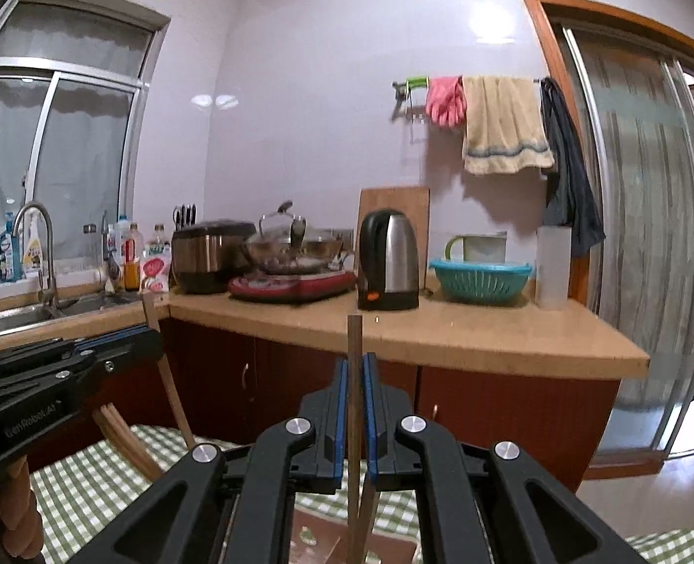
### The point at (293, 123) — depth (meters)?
1.186 meters

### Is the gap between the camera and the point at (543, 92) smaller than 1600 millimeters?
yep

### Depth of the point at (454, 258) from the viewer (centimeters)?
79.3 centimeters

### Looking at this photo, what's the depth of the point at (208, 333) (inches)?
27.9 inches

